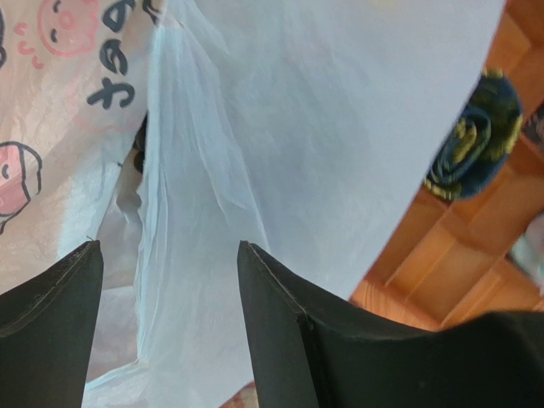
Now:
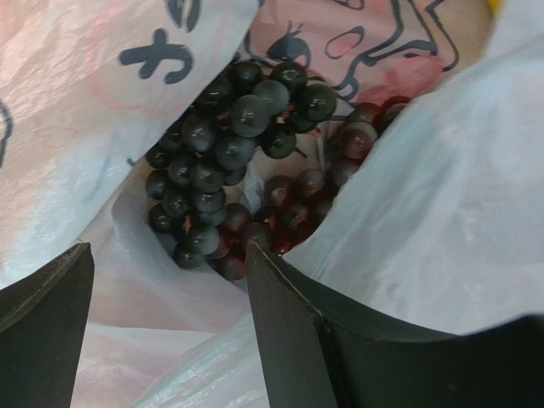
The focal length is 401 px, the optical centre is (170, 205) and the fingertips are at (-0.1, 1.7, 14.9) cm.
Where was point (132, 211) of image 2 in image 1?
[132, 203]
